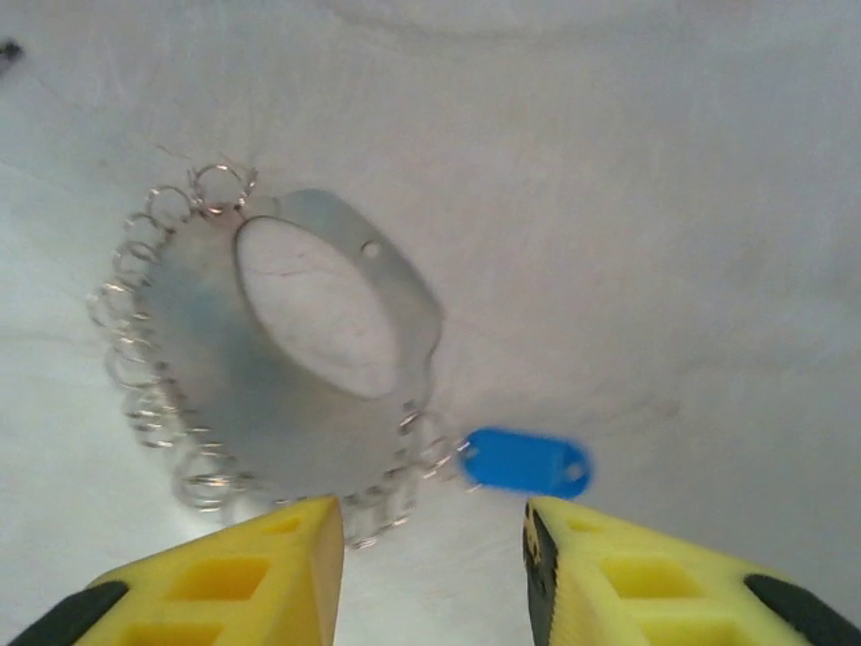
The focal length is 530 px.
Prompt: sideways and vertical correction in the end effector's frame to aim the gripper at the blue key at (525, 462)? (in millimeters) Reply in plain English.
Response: You'd move 36 mm to the right and 62 mm down.

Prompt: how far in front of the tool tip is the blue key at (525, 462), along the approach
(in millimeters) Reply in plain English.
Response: 88 mm or so.

